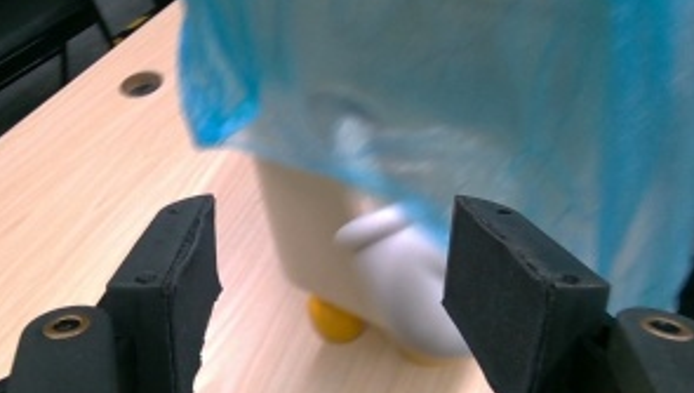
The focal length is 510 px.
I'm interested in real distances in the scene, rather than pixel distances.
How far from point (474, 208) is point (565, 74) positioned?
0.051 meters

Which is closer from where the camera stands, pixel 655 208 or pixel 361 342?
pixel 655 208

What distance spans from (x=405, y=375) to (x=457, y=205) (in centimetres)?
27.1

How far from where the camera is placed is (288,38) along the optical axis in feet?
0.529

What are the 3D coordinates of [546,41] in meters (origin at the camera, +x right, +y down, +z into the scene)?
(0.047, -0.037, 0.127)

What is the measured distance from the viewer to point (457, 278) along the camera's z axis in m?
0.107

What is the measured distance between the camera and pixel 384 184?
0.155 metres

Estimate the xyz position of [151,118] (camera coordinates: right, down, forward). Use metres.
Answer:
(-0.208, -0.083, 0.527)

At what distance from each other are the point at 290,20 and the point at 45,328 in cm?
11.9

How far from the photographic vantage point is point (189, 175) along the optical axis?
1.545 ft

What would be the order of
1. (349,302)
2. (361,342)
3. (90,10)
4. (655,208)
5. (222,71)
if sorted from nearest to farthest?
1. (655,208)
2. (222,71)
3. (349,302)
4. (361,342)
5. (90,10)

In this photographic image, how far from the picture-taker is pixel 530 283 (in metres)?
0.079

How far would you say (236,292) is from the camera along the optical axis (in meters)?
0.387

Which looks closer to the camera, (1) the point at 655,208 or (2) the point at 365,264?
(1) the point at 655,208

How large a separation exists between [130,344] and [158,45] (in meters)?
0.624

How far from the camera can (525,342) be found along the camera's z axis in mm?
81

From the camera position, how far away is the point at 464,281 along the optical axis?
102mm

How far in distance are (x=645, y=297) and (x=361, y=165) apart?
8.1 centimetres

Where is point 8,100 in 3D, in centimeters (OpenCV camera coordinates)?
(-107.6, -30.8, 151.8)

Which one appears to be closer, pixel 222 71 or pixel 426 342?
pixel 426 342

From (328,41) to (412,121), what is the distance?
0.117 feet

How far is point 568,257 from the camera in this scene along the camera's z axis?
84 millimetres

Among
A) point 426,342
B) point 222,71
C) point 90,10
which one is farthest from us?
point 90,10
